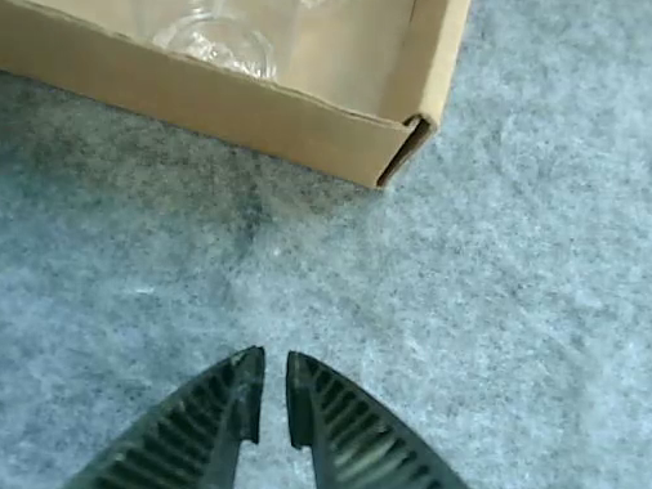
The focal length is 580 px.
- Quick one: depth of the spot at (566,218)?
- The spot at (566,218) sits about 179 mm away.
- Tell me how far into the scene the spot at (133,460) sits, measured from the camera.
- The camera is 87 mm from the spot at (133,460).
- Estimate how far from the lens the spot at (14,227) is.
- The camera is 146 mm from the spot at (14,227).
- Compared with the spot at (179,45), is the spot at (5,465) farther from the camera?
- no
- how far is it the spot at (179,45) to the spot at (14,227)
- That's roughly 69 mm.
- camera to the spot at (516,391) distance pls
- Roughly 159 mm from the viewpoint.
